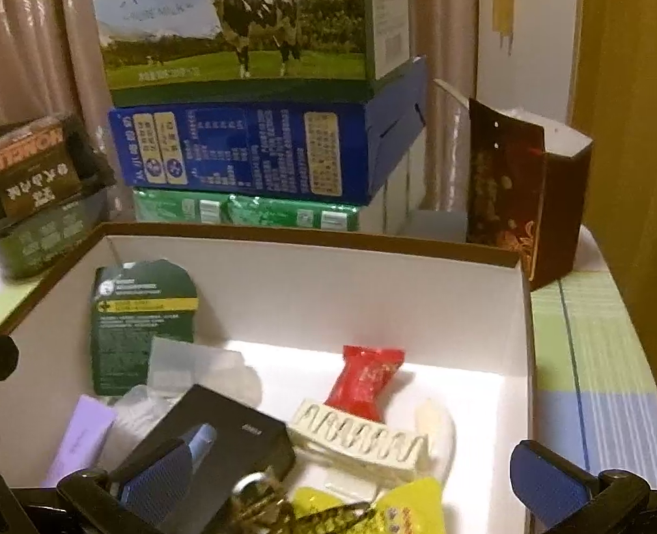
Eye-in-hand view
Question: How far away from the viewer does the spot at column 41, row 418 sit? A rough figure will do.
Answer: Roughly 315 mm.

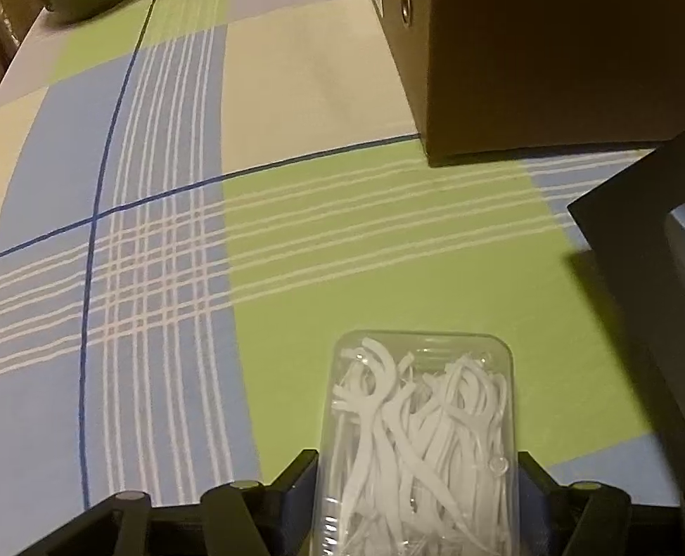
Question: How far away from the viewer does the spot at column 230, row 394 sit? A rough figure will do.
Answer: Roughly 187 mm.

